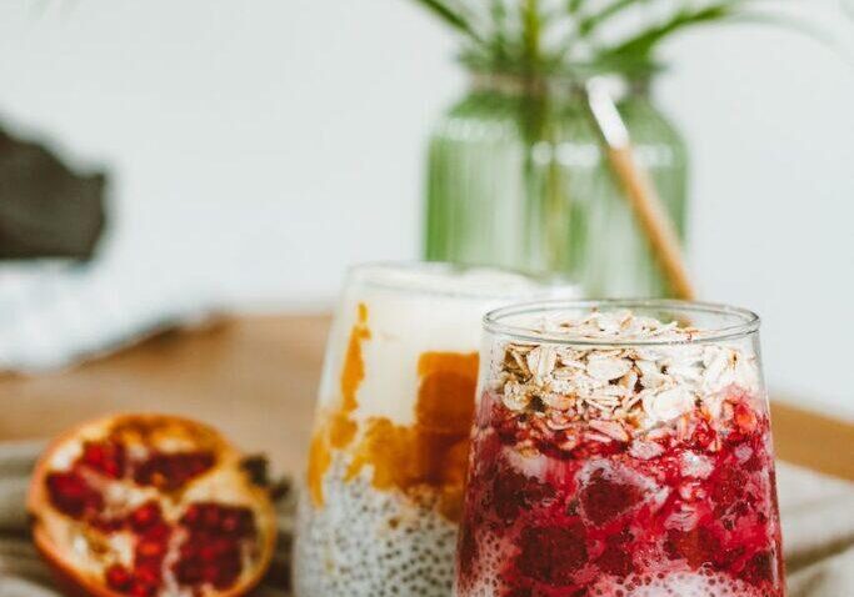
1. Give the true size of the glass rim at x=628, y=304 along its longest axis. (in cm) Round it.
7cm
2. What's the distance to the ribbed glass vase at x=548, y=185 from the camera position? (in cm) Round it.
72cm
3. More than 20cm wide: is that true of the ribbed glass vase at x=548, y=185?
nope
